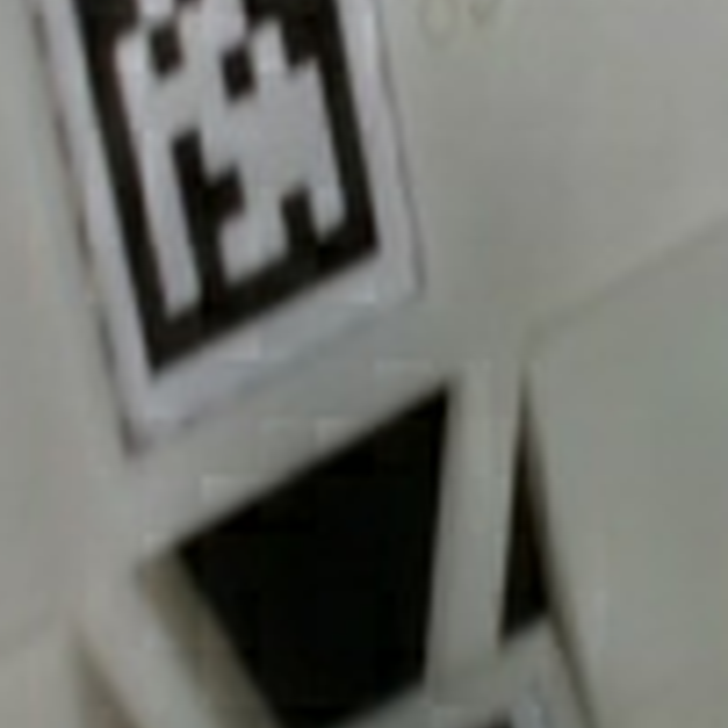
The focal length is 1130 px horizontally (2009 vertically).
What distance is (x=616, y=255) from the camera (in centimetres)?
9.5

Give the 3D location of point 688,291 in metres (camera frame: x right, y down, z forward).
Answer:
(0.028, -0.004, 0.095)

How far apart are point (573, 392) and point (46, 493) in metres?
0.044

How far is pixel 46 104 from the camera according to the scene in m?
0.093

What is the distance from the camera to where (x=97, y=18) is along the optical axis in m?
0.092

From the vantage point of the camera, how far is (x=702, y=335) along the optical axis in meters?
0.095

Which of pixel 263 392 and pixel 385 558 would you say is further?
pixel 385 558

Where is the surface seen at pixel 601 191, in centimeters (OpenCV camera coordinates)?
(2.0, -0.8, 9.5)

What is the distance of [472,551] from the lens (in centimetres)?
10.3

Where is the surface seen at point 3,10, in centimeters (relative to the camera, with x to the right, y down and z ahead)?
(-2.7, -1.5, 9.2)

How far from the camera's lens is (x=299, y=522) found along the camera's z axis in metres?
0.116

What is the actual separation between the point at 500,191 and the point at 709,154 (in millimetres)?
18

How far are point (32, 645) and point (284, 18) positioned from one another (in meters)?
0.036

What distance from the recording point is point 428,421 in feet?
0.377

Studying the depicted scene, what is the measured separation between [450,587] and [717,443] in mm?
25

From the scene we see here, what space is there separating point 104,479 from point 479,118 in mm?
35

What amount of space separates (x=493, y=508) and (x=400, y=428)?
1.6 centimetres

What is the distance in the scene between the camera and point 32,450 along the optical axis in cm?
9.5

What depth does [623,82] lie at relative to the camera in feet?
0.307
